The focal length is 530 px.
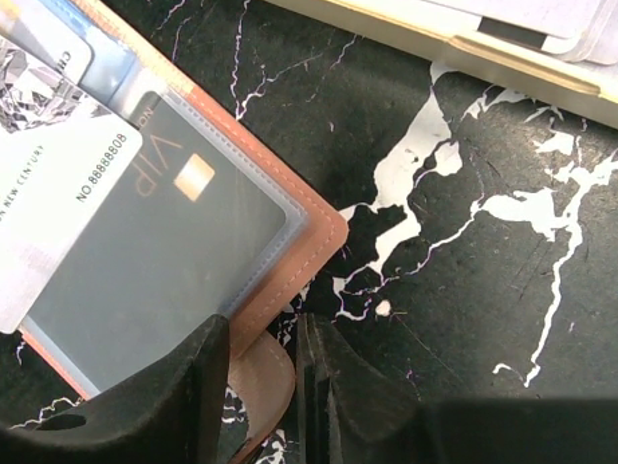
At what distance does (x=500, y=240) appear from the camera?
13.6 centimetres

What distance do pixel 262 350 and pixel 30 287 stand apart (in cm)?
7.7

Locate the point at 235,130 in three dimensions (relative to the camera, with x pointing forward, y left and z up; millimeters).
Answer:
(141, 20, 27)

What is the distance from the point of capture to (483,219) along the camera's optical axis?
0.14 meters

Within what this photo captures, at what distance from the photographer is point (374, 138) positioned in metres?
0.14

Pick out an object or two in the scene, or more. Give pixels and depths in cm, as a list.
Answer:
- card holder (182,239): 14.6 cm

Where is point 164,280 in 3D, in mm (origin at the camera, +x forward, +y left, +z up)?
(149, 41, -14)

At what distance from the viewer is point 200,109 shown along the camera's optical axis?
142 mm

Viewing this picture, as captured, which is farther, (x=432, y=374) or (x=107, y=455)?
(x=432, y=374)

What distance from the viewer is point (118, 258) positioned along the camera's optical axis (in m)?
0.15

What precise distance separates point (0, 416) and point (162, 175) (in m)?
0.12

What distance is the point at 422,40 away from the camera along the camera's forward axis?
0.10 metres

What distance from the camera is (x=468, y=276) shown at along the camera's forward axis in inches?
5.50

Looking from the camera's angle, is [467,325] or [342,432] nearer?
[342,432]

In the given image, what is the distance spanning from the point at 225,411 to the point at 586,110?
127 mm

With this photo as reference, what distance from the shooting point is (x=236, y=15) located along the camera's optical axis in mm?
141

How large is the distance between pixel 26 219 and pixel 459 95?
0.13 m
